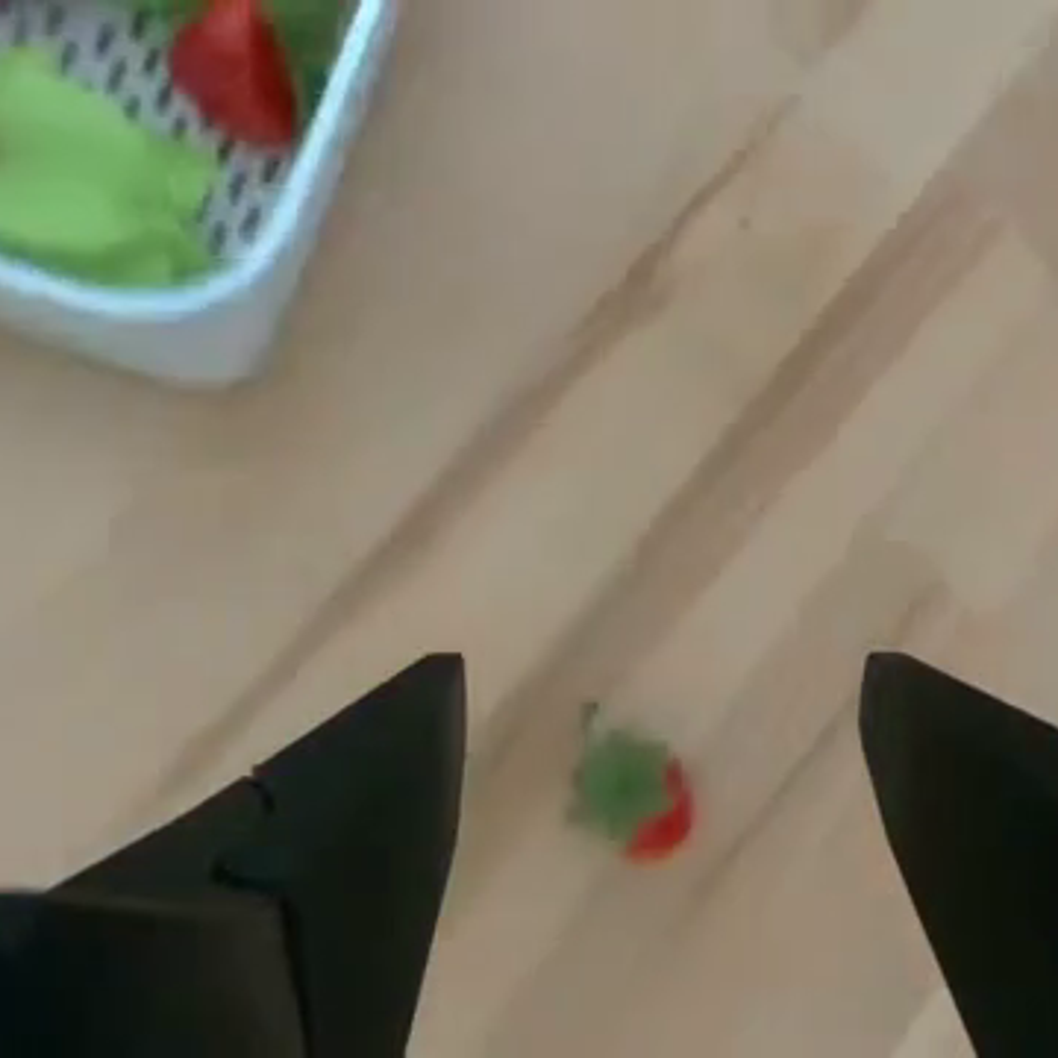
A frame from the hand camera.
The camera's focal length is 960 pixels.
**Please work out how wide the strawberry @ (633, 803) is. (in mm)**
I'd say 31 mm.

